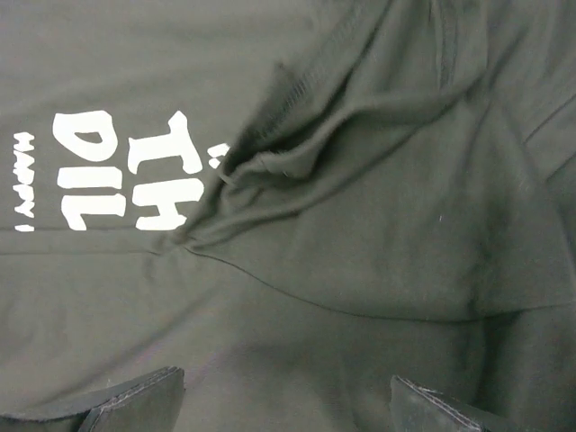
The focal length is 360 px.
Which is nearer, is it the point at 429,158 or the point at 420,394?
the point at 420,394

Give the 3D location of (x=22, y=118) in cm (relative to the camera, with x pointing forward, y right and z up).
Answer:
(22.2, -16.7, 6.1)

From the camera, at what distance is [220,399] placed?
0.580ft

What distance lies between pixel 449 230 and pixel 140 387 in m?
0.131

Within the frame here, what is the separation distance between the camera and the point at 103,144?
20.2 cm

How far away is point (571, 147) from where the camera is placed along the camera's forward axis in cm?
13.9

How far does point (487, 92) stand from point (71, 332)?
248 millimetres

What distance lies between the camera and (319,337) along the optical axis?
16.5 centimetres

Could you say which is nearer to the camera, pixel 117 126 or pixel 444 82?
pixel 444 82

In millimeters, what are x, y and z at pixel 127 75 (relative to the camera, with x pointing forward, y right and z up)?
(199, -90, 79)

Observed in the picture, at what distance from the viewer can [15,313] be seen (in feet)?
0.711

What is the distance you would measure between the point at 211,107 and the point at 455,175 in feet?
0.402

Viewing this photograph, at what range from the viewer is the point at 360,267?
0.162 m

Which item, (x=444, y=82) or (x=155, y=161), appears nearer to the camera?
(x=444, y=82)

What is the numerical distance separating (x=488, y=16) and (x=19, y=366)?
313 millimetres

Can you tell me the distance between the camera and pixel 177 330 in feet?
0.600

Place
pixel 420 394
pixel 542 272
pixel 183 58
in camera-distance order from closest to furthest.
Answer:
1. pixel 420 394
2. pixel 542 272
3. pixel 183 58

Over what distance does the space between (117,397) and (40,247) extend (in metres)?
0.170

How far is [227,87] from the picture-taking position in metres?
0.181

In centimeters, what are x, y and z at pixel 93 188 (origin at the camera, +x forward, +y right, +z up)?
(20.3, -11.1, 1.5)

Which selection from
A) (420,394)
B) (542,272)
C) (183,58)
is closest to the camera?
(420,394)

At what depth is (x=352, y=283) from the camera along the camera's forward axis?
162mm

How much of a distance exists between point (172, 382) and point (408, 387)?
0.072 meters
